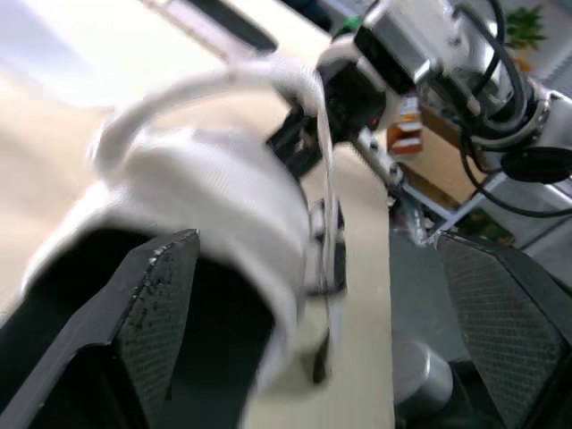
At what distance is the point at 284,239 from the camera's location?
13.5cm

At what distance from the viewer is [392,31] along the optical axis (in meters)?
0.169

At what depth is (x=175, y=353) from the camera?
81 millimetres

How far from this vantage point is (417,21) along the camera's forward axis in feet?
0.553

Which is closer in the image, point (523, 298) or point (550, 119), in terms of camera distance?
point (523, 298)

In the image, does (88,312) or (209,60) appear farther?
(209,60)

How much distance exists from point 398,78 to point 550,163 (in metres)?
0.225

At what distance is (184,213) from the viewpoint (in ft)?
0.398

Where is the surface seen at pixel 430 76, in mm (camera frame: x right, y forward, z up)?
(73, 177, 71)

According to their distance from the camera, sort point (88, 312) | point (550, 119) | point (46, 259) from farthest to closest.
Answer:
point (550, 119) → point (46, 259) → point (88, 312)

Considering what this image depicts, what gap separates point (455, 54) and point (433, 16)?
2.2 cm

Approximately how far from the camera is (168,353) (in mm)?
76

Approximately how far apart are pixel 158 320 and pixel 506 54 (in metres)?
0.289

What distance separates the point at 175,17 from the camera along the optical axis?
35.0 centimetres

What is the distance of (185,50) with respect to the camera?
33.0cm

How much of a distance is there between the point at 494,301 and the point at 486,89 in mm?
275

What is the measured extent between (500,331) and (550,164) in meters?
0.321

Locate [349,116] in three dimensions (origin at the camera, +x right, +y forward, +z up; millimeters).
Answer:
(36, 203, 57)

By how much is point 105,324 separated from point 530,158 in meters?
0.371

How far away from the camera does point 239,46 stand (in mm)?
377

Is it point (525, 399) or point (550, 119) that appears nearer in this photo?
point (525, 399)

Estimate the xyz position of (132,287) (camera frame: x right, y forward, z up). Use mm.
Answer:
(-28, 64, -13)

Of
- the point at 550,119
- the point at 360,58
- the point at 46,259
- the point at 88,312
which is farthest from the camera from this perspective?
the point at 550,119
